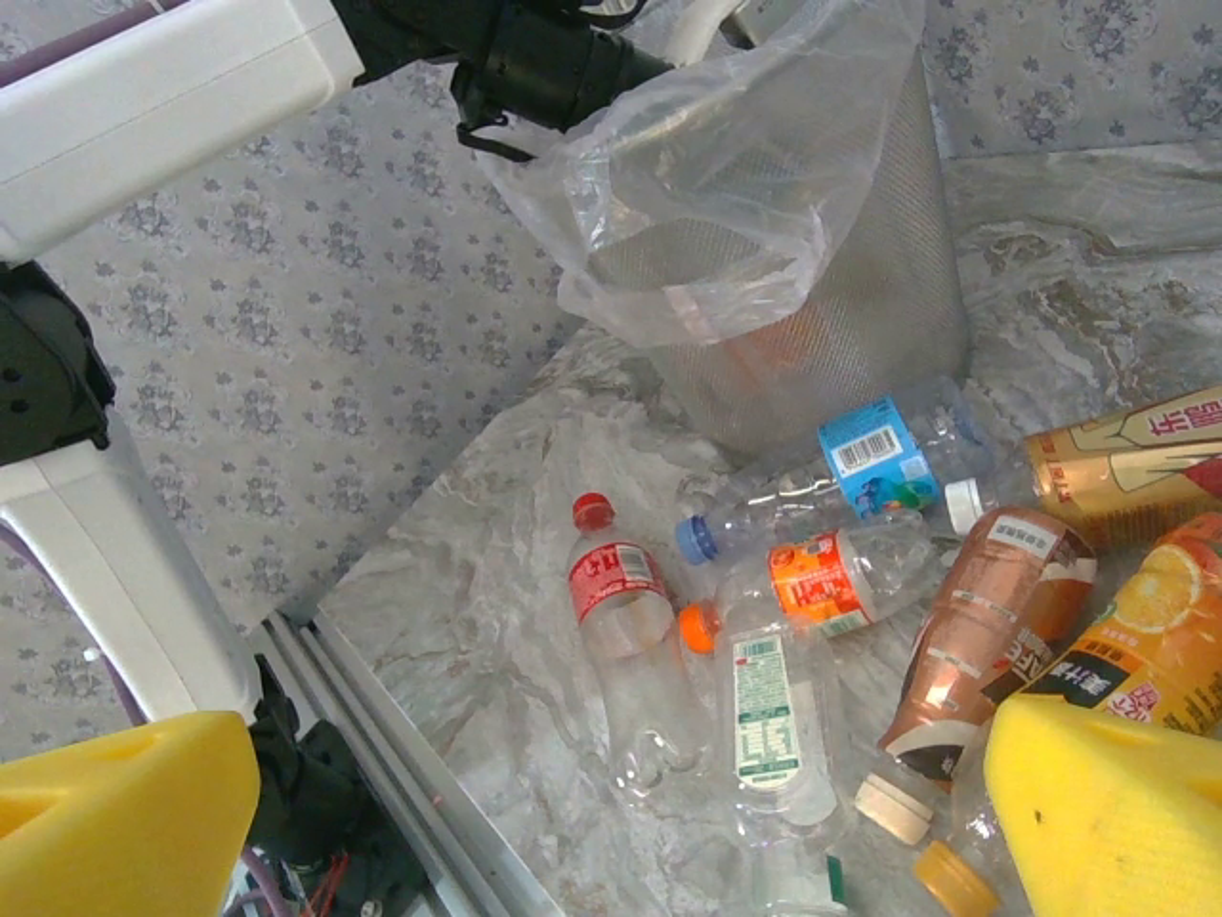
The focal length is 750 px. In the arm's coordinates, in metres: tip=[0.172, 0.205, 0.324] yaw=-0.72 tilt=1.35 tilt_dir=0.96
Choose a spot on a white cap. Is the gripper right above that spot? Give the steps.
White cap: at (884, 803)
Where the gripper would land: below the image
Error right in the image ≈ -0.014 m
Error up in the image ≈ 0.111 m
Image right, in the arm's axes = (cos(yaw), sin(yaw)) = (cos(-0.72), sin(-0.72)) = (0.752, -0.659)
Image up, in the arm's axes = (-sin(yaw), cos(yaw)) = (0.659, 0.752)
Move = error right × image right + error up × image up = -0.014 × (0.752, -0.659) + 0.111 × (0.659, 0.752) = (0.063, 0.093) m
New position = tip + move = (0.172, 0.205) + (0.063, 0.093) = (0.235, 0.298) m
Length of the move = √(0.063² + 0.093²) = 0.112 m
Lined up (within 0.02 m)? 0.112 ≥ 0.02, so no
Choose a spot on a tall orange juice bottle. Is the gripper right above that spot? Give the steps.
Tall orange juice bottle: at (1142, 663)
Where the gripper would land: below the image
Error right in the image ≈ 0.105 m
Error up in the image ≈ 0.126 m
Image right, in the arm's axes = (cos(yaw), sin(yaw)) = (cos(-0.72), sin(-0.72)) = (0.752, -0.659)
Image up, in the arm's axes = (-sin(yaw), cos(yaw)) = (0.659, 0.752)
Move = error right × image right + error up × image up = 0.105 × (0.752, -0.659) + 0.126 × (0.659, 0.752) = (0.162, 0.026) m
New position = tip + move = (0.172, 0.205) + (0.162, 0.026) = (0.334, 0.231) m
Length of the move = √(0.162² + 0.026²) = 0.164 m
Lined up (within 0.02 m)? 0.164 ≥ 0.02, so no
